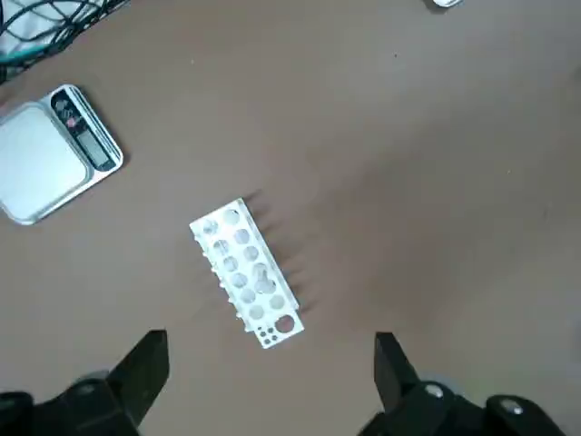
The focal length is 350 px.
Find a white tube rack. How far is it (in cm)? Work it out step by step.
Location: (246, 273)
Opposite edges: (214, 210), (284, 340)
Size in the image = sqrt((284 - 214)^2 + (340 - 210)^2) = 148 px
True size ≈ 22.1 cm
Depth = focal length * true size / size in the image = 350 * 22.1 / 148 = 52.3 cm
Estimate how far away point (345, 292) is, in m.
0.638
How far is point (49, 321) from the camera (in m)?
0.608
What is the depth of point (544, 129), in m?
0.625
